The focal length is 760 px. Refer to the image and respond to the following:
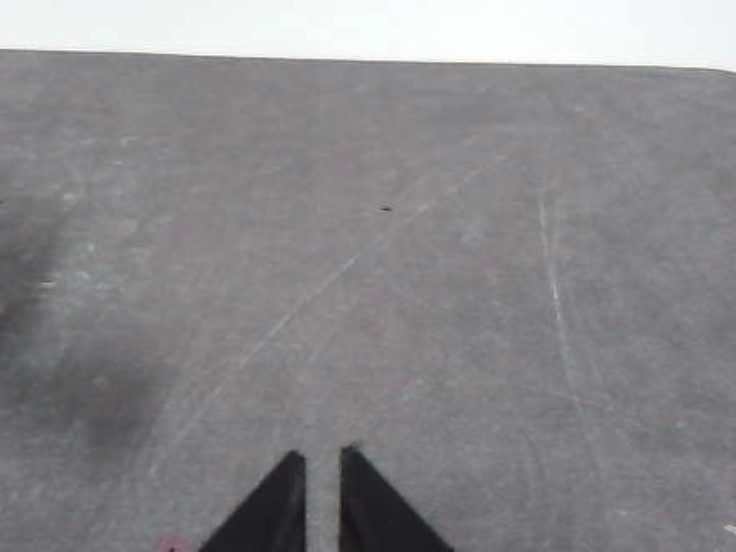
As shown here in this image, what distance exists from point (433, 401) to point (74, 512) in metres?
0.145

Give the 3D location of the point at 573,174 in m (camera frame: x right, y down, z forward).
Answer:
(0.137, -0.068, 0.522)

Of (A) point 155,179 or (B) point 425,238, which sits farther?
(A) point 155,179

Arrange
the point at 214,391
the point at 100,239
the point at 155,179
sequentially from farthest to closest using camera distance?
1. the point at 155,179
2. the point at 100,239
3. the point at 214,391

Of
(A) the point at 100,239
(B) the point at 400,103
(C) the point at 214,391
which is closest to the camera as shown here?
(C) the point at 214,391

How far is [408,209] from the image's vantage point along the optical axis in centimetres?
46.2

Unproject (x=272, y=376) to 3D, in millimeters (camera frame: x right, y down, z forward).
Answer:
(-41, 43, 321)

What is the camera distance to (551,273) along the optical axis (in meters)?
0.412

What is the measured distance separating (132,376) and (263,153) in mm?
239

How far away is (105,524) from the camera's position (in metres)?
0.249

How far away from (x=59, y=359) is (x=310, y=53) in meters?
0.455

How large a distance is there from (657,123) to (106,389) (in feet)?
1.603

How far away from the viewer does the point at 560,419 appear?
1.030ft

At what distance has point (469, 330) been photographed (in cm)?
36.1

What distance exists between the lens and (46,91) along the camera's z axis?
0.582 meters

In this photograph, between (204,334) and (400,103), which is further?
(400,103)

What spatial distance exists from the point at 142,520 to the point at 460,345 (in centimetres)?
16.3

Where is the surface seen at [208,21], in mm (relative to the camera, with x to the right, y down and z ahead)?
(-142, -227, 674)

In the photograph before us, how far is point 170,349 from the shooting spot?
12.99 inches

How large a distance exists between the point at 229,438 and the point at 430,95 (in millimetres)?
426

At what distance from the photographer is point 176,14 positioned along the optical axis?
2.190ft

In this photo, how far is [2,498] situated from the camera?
0.254 meters

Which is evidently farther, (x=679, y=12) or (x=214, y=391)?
(x=679, y=12)
